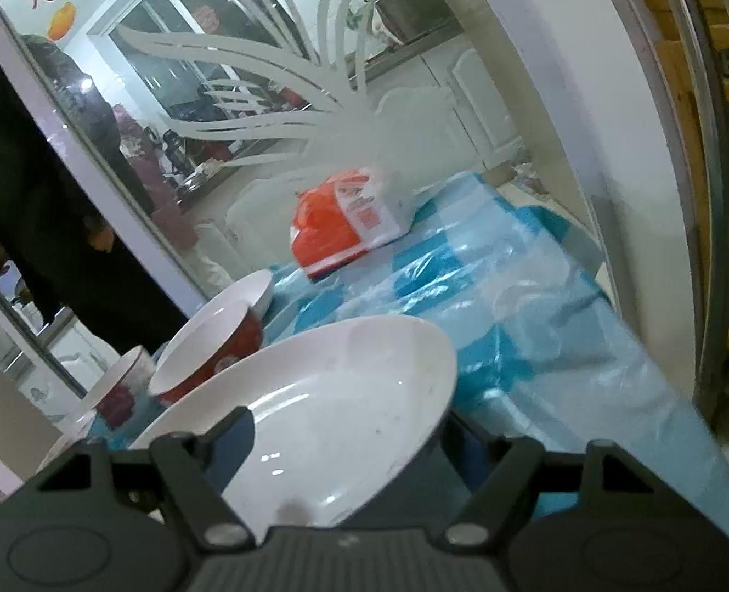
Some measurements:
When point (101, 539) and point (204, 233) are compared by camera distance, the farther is point (204, 233).
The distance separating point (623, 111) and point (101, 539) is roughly 47 centimeters.
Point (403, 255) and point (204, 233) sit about 35 centimeters from each other.
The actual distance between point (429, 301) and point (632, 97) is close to 28 centimeters.
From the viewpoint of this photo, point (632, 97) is 29 centimeters away.
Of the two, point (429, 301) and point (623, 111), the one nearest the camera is point (429, 301).
